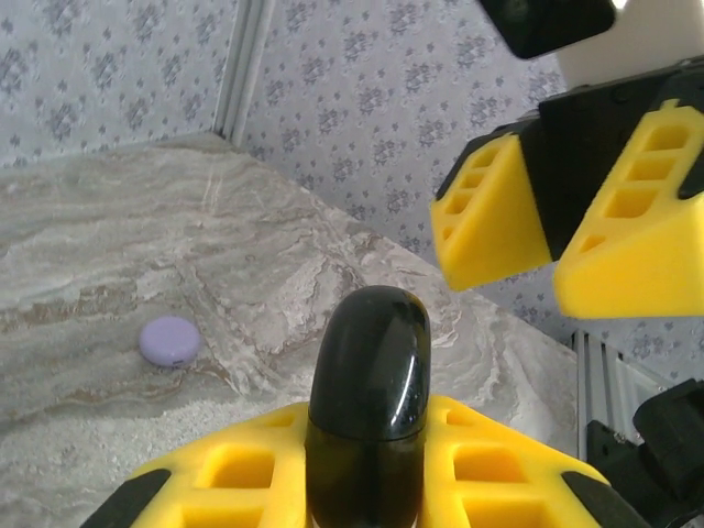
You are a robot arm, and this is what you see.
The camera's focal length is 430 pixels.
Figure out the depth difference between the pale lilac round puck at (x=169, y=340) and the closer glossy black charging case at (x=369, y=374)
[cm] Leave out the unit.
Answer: 30.2
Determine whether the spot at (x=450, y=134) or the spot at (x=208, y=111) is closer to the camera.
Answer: spot at (x=450, y=134)
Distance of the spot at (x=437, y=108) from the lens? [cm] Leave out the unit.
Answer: 67.5
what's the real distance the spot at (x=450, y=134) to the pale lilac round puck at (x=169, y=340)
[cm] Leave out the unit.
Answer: 51.6
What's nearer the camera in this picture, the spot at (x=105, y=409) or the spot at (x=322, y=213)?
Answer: spot at (x=105, y=409)
